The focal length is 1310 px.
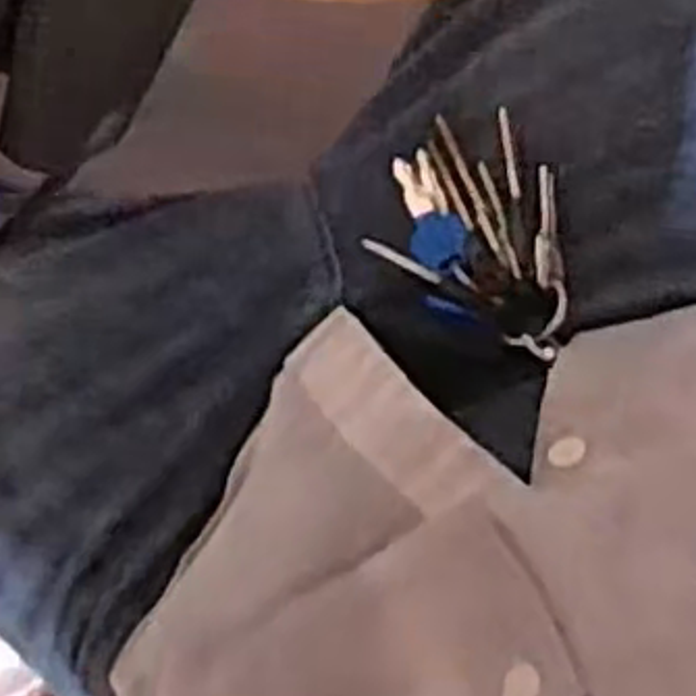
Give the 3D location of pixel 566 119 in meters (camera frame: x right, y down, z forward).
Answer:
(0.088, -0.092, 0.520)

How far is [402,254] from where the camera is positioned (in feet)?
1.658

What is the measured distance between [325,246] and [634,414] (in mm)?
155

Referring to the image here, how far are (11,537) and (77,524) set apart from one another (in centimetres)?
3.1

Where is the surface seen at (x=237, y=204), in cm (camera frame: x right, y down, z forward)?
(-4.8, -6.3, 56.8)

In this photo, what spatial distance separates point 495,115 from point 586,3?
62mm

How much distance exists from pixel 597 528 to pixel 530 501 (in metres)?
0.023

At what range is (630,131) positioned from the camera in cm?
51.1

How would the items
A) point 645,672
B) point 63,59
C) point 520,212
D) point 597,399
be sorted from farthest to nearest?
point 520,212
point 597,399
point 645,672
point 63,59

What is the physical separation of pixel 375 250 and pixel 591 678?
0.696ft

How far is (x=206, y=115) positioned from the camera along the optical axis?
940 mm

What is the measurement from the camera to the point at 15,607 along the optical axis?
564 millimetres

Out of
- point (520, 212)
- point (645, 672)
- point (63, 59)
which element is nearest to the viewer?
point (63, 59)

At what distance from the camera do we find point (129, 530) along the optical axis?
53.3 cm

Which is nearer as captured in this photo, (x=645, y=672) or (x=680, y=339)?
(x=645, y=672)

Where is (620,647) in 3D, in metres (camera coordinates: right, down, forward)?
(0.070, 0.076, 0.341)

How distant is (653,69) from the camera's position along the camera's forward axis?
1.678 ft

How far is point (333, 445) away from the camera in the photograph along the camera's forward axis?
1.554 ft

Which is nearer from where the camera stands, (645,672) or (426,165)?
(645,672)

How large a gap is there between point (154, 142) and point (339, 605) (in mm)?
605

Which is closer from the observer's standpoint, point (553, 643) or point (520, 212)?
point (553, 643)

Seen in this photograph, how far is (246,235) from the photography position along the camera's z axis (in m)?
0.562

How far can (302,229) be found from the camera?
1.800ft
